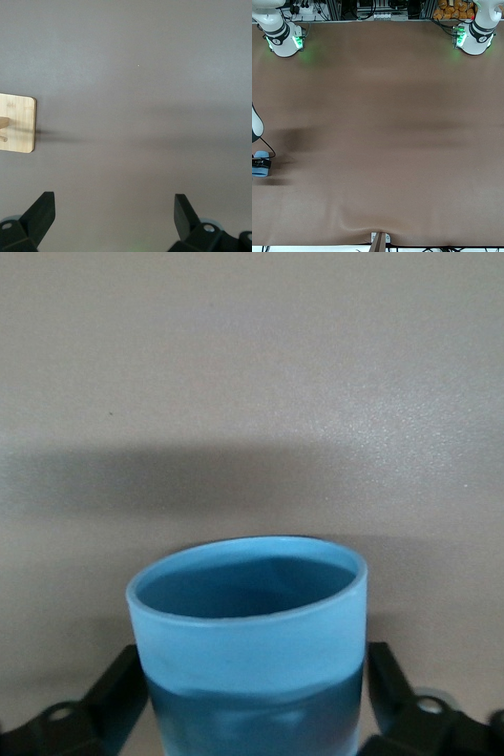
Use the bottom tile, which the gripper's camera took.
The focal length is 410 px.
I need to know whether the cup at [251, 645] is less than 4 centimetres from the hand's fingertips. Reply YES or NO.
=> NO
